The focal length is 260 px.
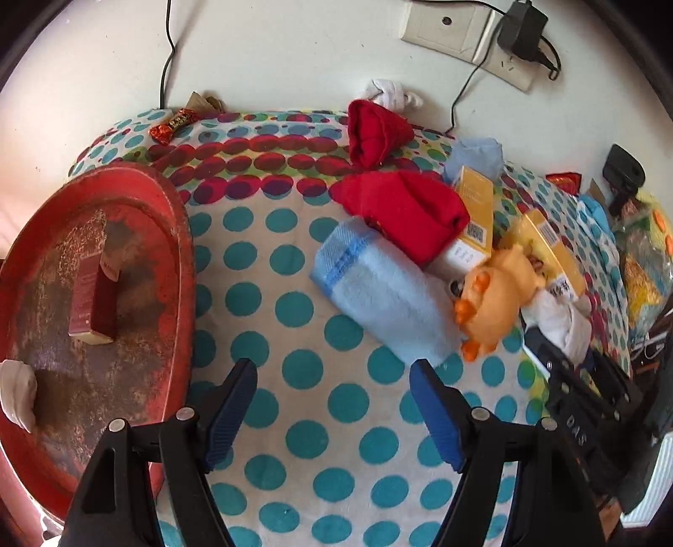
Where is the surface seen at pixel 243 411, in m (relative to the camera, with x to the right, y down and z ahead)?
(-0.034, 0.047, 0.089)

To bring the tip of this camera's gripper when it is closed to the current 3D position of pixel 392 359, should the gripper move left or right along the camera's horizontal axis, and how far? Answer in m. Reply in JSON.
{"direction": "right", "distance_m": 0.039}

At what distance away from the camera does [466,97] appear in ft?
0.715

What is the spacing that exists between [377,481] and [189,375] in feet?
0.405

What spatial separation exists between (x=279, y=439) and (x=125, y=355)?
0.121m

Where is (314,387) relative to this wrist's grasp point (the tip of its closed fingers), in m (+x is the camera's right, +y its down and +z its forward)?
(-0.010, 0.022, 0.015)

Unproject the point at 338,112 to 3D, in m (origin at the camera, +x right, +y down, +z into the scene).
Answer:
(0.008, -0.222, 0.265)

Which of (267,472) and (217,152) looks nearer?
(267,472)

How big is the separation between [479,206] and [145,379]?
25.6cm

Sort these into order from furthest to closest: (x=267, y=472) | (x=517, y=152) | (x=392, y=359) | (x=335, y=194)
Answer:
(x=517, y=152)
(x=335, y=194)
(x=392, y=359)
(x=267, y=472)

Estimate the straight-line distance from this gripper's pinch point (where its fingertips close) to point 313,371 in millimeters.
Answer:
26

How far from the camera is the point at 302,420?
0.137 meters

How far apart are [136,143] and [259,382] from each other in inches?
11.38

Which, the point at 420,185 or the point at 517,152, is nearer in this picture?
the point at 420,185

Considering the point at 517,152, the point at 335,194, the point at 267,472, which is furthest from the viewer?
the point at 517,152

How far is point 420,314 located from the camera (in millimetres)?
133

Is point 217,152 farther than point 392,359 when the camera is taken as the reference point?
Yes

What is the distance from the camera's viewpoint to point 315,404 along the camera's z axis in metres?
0.141

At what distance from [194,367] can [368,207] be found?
0.148 m

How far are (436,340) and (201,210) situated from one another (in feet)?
0.650

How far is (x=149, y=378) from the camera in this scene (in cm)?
13.1

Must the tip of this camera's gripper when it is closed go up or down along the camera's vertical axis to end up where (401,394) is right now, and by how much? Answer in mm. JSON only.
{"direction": "down", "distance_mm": 30}

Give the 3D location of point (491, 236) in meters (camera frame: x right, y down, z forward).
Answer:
(0.104, -0.036, 0.143)

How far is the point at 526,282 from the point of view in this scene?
136 millimetres

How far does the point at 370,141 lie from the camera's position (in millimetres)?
194

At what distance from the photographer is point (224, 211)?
189 millimetres

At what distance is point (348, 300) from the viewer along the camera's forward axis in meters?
0.144
